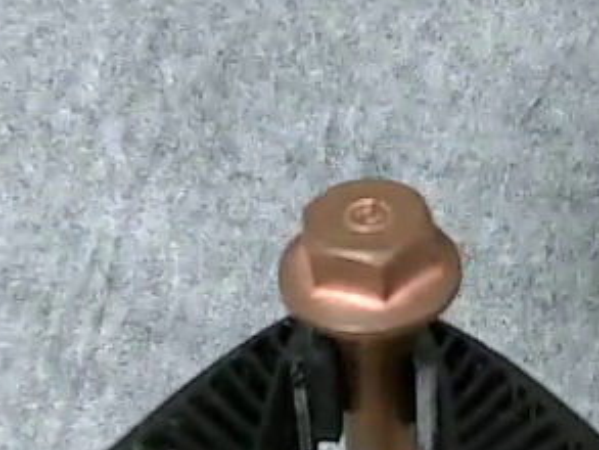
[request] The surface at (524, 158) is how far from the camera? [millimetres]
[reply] 218mm
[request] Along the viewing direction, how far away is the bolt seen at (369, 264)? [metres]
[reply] 0.114m
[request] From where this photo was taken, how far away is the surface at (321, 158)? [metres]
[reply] 0.222m
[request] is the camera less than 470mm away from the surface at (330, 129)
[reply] Yes
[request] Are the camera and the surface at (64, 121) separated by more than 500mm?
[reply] No
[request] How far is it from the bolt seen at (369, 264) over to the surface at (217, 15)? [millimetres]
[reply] 123mm
